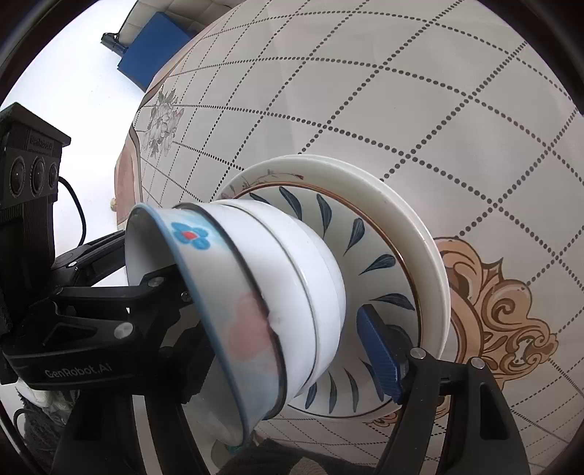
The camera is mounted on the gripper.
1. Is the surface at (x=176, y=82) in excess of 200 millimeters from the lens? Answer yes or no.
Yes
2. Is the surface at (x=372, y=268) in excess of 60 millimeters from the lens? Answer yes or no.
Yes
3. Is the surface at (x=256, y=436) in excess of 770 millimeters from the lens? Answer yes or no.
No
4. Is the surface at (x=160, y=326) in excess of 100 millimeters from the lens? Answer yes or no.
No
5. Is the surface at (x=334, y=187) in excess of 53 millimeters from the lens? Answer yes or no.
Yes
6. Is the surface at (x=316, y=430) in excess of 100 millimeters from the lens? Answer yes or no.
Yes
